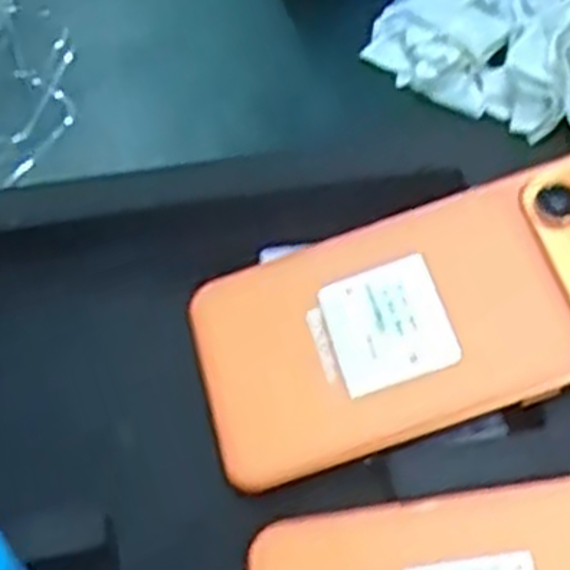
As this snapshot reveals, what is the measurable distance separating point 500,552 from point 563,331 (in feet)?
0.225

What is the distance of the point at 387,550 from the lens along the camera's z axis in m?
0.308

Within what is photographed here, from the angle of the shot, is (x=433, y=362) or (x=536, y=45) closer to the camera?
(x=433, y=362)

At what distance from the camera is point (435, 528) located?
30.7 centimetres

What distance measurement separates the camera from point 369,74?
0.449 meters

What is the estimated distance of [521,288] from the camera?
0.336m

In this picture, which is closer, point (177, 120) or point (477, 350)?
point (477, 350)

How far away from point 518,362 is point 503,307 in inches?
0.79

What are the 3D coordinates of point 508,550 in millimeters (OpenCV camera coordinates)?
(62, 73, 299)

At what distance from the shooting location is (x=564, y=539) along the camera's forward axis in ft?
0.972

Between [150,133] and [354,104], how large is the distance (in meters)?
0.092

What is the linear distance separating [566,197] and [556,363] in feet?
0.194

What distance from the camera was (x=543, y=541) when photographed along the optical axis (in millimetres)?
297

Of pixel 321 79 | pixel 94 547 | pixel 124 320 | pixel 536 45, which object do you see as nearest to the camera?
pixel 94 547

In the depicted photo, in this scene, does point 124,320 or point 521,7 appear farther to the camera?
point 521,7

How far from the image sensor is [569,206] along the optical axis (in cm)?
34.2

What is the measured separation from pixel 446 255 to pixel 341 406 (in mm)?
61

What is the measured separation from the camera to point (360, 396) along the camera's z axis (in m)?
0.331

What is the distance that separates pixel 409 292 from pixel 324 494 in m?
0.069

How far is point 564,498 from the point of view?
302 millimetres

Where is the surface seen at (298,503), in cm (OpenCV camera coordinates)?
(0.4, 6.5, 32.2)

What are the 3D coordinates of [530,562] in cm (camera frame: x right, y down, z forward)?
(6.7, 7.6, 29.5)

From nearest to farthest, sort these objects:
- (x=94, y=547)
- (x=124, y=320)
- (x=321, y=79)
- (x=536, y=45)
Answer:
(x=94, y=547), (x=124, y=320), (x=536, y=45), (x=321, y=79)
